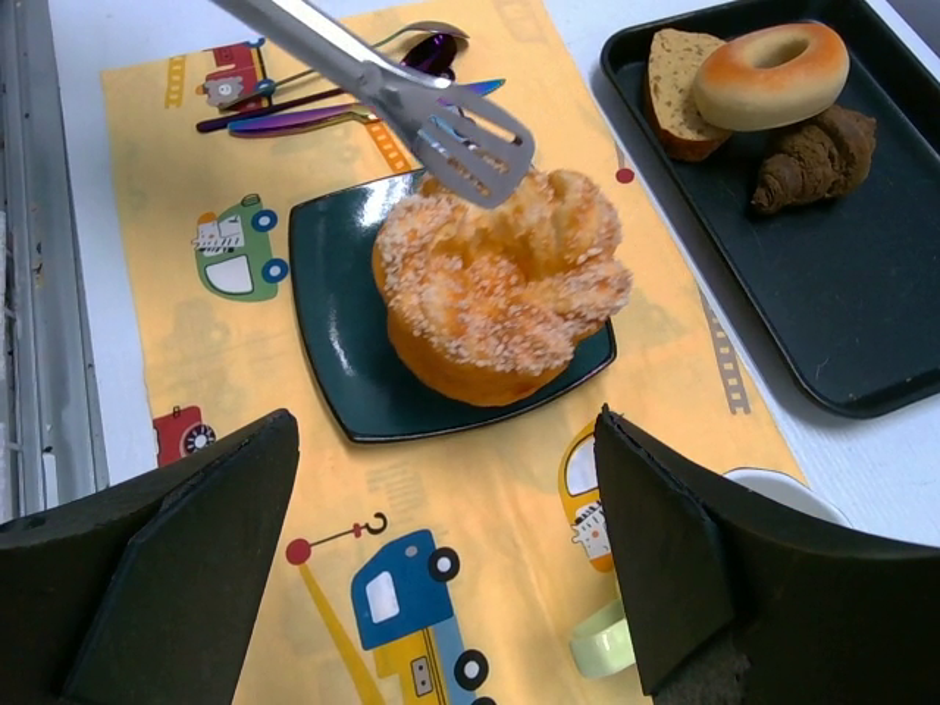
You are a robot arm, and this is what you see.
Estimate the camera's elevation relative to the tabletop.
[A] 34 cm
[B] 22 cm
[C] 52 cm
A

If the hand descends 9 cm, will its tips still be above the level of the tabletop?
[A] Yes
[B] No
A

